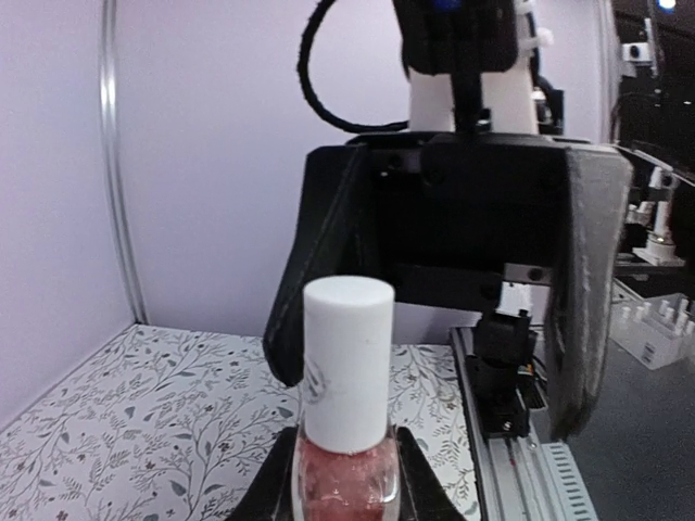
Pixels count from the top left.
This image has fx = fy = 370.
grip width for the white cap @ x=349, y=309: 14 millimeters
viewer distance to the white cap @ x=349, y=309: 56 millimeters
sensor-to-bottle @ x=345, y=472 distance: 59 millimeters
